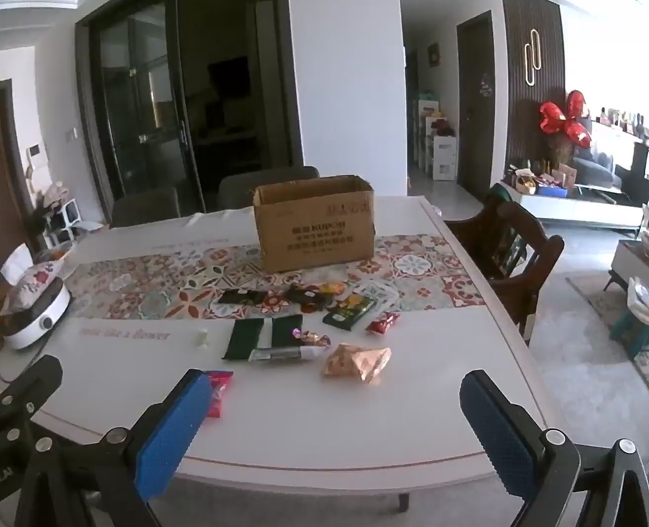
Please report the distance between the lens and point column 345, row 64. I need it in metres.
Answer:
Around 1.377 metres
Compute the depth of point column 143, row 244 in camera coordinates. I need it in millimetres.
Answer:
Around 877 millimetres
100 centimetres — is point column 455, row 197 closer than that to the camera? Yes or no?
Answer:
No
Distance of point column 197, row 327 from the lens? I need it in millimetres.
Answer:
Around 499 millimetres
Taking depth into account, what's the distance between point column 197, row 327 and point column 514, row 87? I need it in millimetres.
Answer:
Around 2842 millimetres
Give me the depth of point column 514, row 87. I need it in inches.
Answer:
Around 74.9 inches
